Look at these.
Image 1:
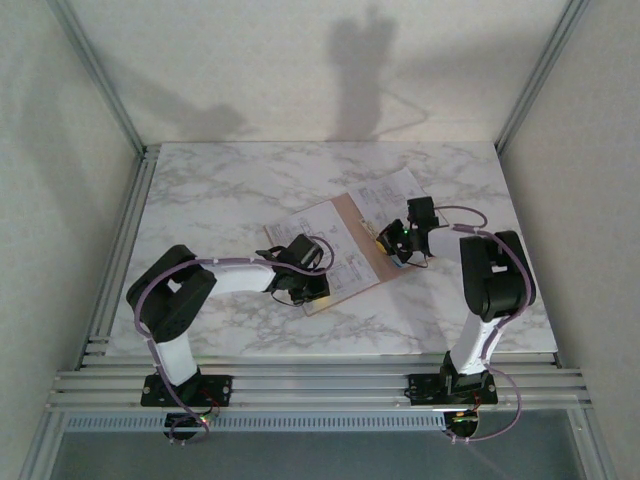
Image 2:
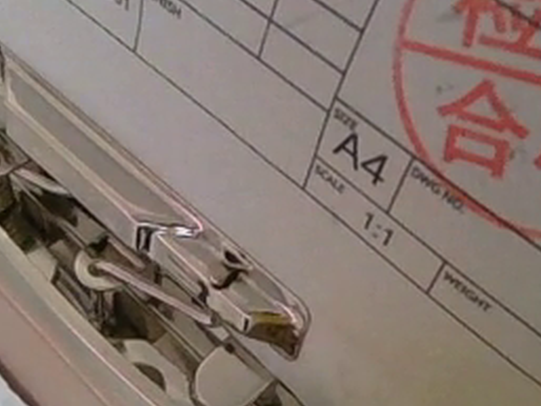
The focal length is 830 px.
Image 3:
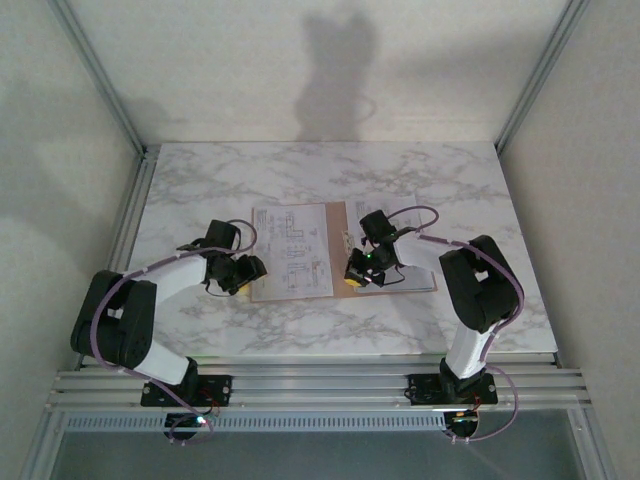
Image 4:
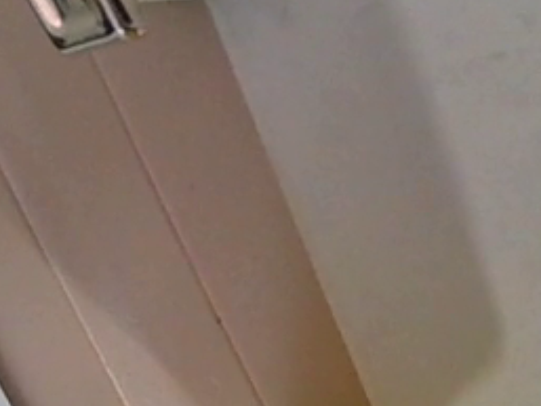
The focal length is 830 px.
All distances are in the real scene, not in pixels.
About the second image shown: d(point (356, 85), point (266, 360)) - 38 mm
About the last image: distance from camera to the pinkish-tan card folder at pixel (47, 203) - 91 mm
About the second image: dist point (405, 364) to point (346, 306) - 8 mm
